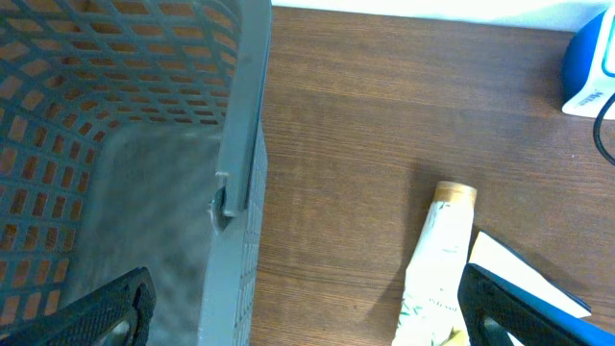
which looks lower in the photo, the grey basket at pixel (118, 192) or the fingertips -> The fingertips are lower in the photo.
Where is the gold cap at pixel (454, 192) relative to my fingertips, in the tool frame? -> Shift 18.1 cm right, 11.9 cm down and 26.6 cm forward.
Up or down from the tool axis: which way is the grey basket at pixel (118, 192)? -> It's down.
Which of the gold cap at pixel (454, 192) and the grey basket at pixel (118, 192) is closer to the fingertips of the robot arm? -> It's the gold cap.
